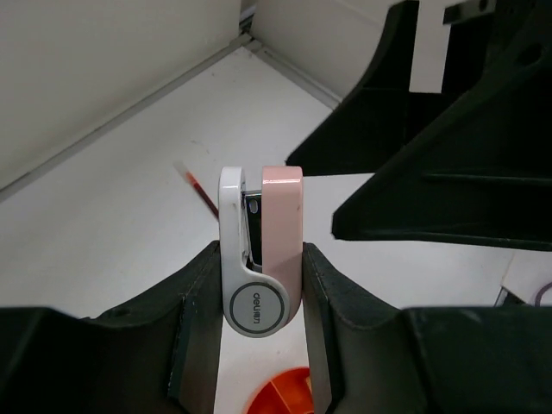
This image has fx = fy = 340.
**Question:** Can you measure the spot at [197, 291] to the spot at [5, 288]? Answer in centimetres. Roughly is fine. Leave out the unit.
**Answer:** 51

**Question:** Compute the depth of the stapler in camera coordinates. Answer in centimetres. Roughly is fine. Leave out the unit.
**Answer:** 12

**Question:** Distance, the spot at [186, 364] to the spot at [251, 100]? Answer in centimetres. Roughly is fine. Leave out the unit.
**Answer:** 66

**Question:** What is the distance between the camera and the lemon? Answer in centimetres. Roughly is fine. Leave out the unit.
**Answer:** Not found

